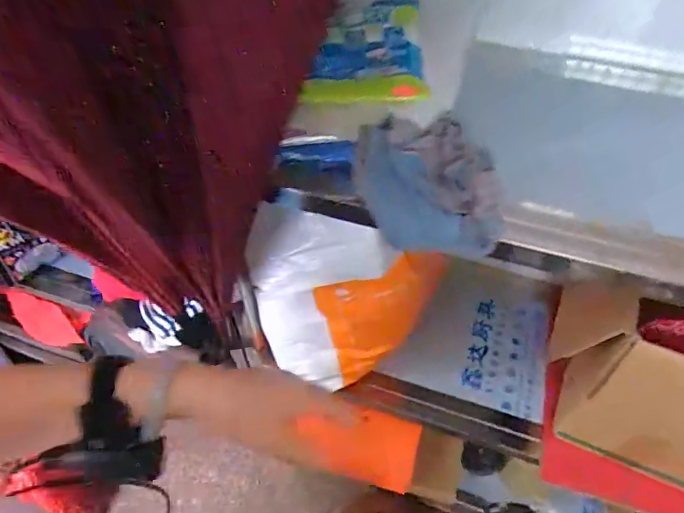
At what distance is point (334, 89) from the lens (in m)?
0.506

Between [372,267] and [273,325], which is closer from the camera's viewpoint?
[372,267]

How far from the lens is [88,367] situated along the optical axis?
38.1 cm

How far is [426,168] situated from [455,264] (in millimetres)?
216

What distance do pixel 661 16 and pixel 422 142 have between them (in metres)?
0.415

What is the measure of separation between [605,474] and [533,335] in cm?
24.3

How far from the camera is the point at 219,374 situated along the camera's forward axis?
401 millimetres

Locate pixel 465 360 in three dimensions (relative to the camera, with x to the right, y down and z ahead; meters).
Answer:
(0.228, 0.192, 0.922)

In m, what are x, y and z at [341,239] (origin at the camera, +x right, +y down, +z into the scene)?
(0.000, -0.021, 0.615)

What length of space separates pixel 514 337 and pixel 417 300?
30.3cm

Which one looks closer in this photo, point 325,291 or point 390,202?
point 390,202

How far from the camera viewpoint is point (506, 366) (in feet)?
2.966

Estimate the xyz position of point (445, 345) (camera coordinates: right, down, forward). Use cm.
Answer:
(19.6, 16.7, 94.4)

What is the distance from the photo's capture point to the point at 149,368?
0.390m

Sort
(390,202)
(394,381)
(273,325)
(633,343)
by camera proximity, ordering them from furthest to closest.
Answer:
(394,381), (273,325), (633,343), (390,202)

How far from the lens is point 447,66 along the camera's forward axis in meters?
0.625

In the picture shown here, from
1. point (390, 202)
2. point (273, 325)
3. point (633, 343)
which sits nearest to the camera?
point (390, 202)

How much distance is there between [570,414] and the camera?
2.403ft

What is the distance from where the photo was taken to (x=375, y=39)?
0.562 metres

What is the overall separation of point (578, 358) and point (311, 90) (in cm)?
48.0

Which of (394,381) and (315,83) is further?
(394,381)

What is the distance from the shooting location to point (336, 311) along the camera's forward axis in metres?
0.719

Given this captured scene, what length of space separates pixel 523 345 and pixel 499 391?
0.095 meters
